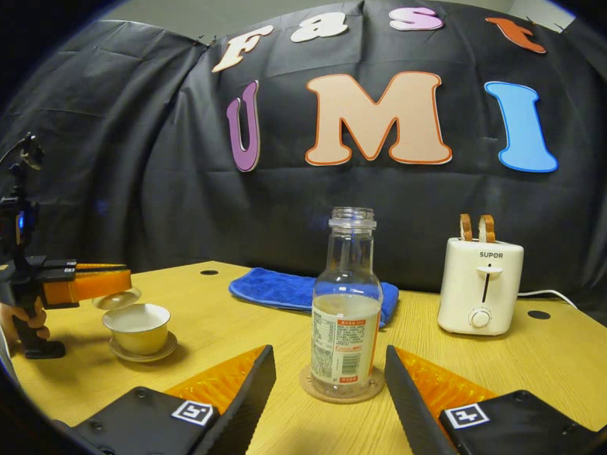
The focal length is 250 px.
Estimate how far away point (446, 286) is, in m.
0.36
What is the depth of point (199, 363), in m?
0.22
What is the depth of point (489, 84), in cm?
41.9
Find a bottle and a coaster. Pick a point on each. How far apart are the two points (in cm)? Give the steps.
Bottle: pixel (346, 308), depth ≈ 17.6 cm
Coaster: pixel (344, 398), depth ≈ 18.7 cm
Difference in the image plane ≈ 10.6 cm
Depth difference = 18.7 − 17.6 = 1.1 cm
Total distance = √(difference in the image plane² + depth difference²) = √(10.6² + 1.1²) = 10.7 cm
